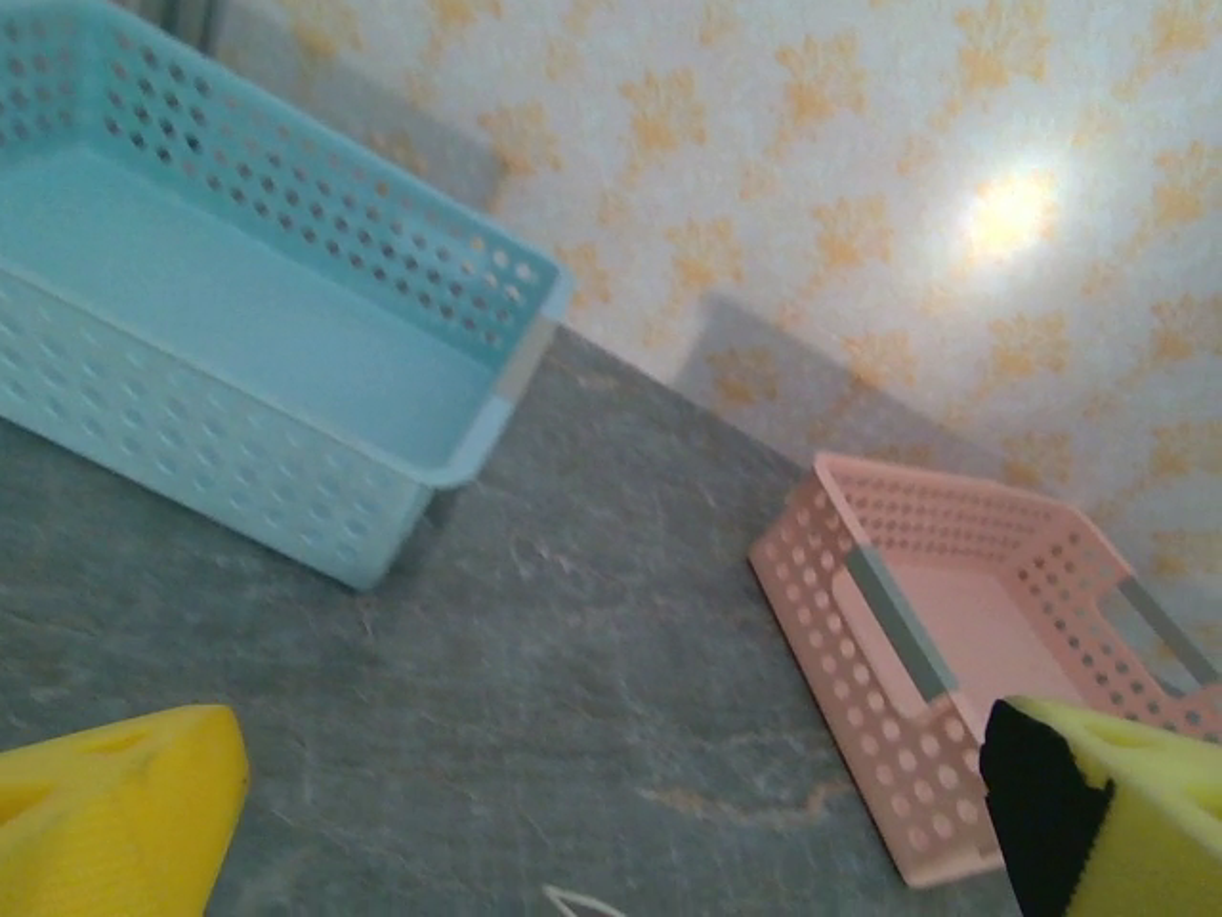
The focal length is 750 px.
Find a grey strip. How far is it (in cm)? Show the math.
Location: (902, 625)
Endpoints: (854, 549), (942, 694)
Size in pixels = √((942 - 854)² + (694 - 549)²) = 170 px
True size ≈ 7.6 cm
Depth = focal length × true size / size in pixels = 750 × 7.6 / 170 = 33.5 cm
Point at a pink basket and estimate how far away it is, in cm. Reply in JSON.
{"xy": [930, 597], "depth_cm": 52.2}
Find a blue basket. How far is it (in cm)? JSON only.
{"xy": [252, 319], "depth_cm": 39.6}
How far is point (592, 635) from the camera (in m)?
0.359
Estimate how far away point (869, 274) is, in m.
0.492
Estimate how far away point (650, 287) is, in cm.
52.4
